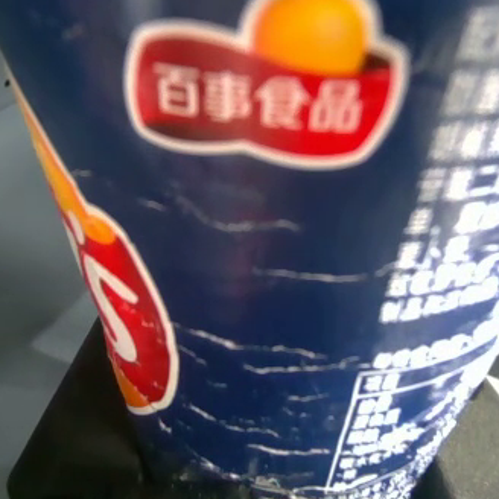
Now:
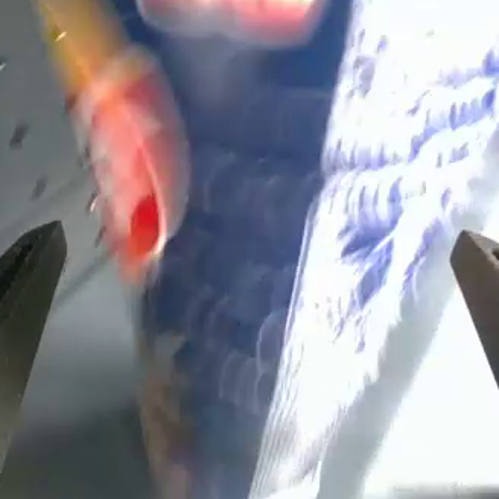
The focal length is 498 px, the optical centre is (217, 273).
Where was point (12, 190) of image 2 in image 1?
out of view
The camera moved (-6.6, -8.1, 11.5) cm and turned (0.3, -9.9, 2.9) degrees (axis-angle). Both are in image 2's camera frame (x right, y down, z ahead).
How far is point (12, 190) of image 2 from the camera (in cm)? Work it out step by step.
Same point in image 1: out of view, so can't triangulate
Estimated depth ≈ 18.2 cm
